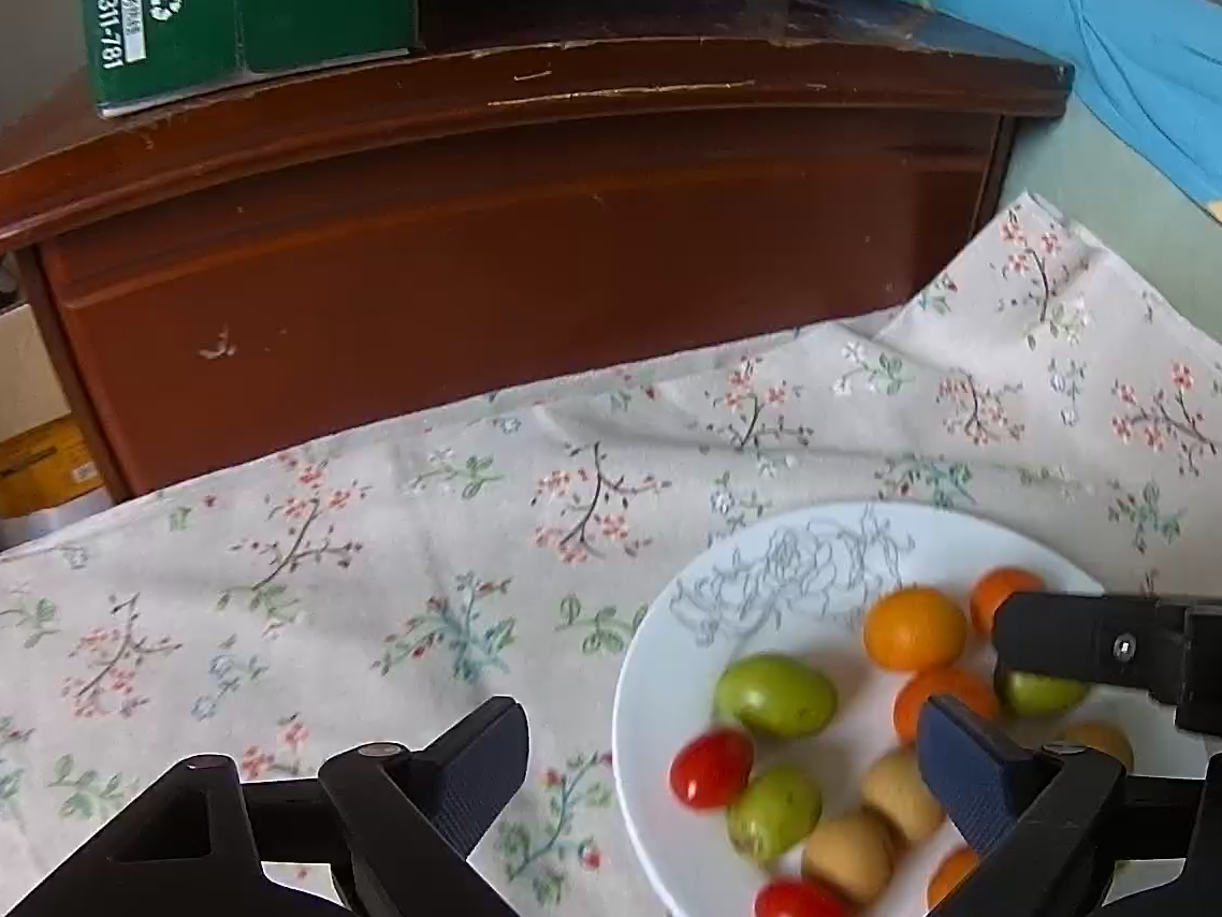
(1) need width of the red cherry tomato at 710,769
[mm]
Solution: 27 mm
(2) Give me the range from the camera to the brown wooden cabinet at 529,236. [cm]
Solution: 29.4 cm
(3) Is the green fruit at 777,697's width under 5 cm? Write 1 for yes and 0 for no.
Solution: 1
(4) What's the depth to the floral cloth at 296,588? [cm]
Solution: 26.8 cm
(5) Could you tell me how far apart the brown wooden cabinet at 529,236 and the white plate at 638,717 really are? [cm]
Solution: 18.7 cm
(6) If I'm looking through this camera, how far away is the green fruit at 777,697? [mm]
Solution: 233 mm
